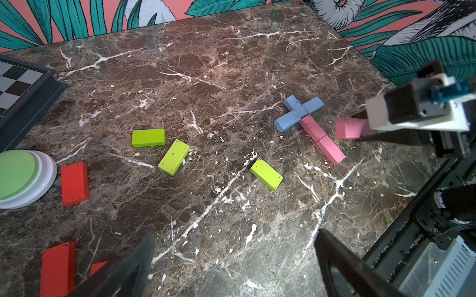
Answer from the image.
In the pointing direction, the distance still to close between the jaws and the lime green block at x=263, y=171 is 21 centimetres.
Relative to the gripper, the lime green block at x=263, y=171 is on the right.
